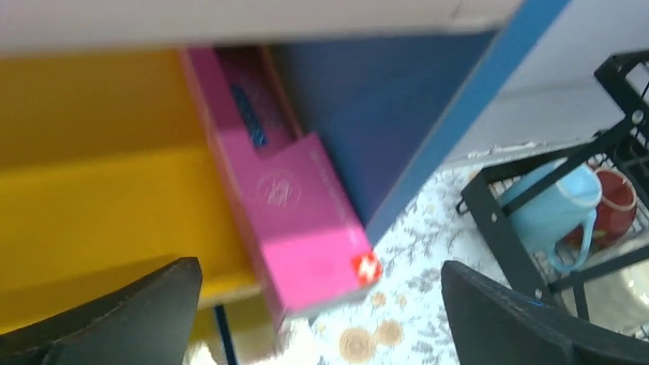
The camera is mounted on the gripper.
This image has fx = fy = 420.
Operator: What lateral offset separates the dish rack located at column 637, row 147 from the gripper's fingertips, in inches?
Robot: 10.6 in right, approximately.
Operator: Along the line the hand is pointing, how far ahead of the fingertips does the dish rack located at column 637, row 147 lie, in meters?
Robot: About 0.193 m.
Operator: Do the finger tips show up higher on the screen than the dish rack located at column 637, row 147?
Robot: No.
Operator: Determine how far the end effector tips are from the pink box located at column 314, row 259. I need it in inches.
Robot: Close to 0.5 in.
